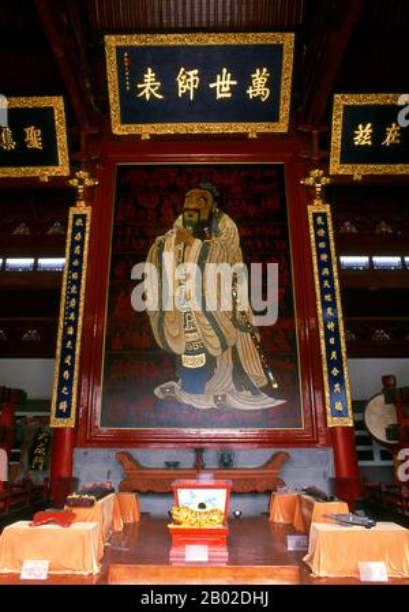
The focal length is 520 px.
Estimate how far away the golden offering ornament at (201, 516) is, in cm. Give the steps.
Endpoints: (170, 516), (225, 519)
True span: about 32.2 cm
Apparent span = sqrt((225 - 170)^2 + (519 - 516)^2) = 55 px
Depth = focal length * true span / apparent span = 520 * 32.2 / 55 = 304.4 cm
